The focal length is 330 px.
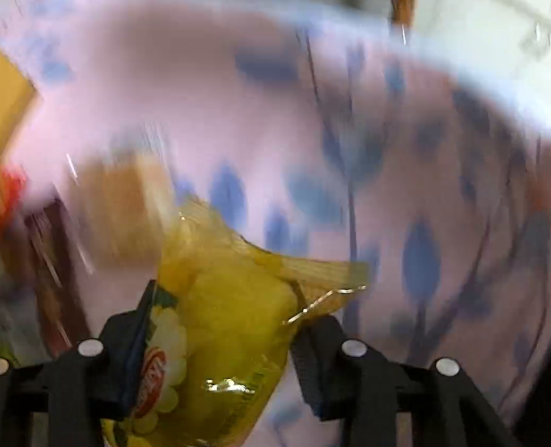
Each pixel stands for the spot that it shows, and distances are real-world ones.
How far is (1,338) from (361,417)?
0.228 meters

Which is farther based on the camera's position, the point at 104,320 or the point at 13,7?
the point at 13,7

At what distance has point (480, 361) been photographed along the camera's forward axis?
16.8 cm

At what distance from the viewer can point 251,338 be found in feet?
0.292

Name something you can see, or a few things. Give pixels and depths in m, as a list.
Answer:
- yellow snack bag (221, 328): 0.089 m

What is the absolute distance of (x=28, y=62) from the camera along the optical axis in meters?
0.231

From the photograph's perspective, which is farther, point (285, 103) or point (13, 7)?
point (13, 7)

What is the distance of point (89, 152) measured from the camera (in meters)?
0.205

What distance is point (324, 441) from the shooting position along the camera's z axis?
16.1cm

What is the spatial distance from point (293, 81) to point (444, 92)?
0.119 metres

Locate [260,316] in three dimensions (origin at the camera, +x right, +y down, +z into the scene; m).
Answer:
(-0.004, 0.027, 0.092)

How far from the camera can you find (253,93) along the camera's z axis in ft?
0.700

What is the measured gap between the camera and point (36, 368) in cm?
6.1

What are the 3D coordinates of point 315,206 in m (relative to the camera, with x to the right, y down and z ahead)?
(0.024, -0.010, 0.195)

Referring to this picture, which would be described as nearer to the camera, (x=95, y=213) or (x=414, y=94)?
(x=95, y=213)

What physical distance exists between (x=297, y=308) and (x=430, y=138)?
17.0cm

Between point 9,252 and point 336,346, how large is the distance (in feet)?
0.712

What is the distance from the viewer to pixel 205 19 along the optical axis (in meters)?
0.231
